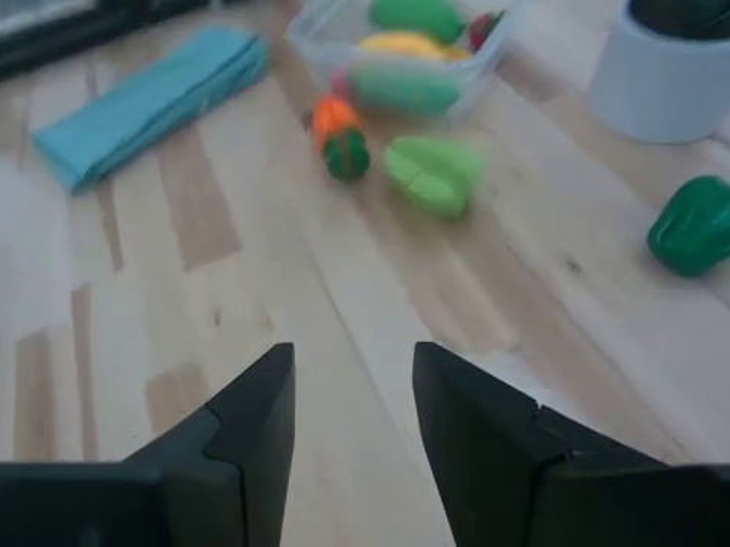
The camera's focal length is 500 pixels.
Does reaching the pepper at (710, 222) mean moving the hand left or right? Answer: Going by the photo, right.
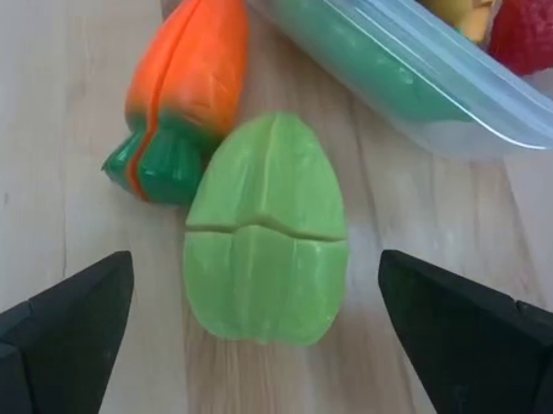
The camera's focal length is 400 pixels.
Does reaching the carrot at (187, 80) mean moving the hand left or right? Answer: Going by the photo, left.
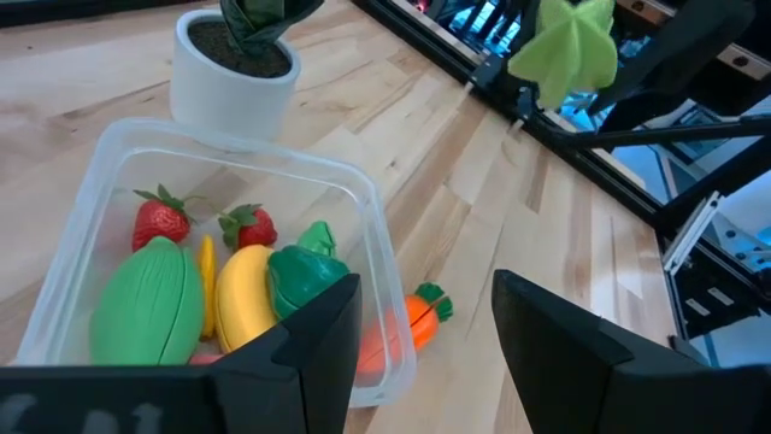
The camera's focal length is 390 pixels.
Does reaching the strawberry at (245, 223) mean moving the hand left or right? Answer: Going by the photo, left.
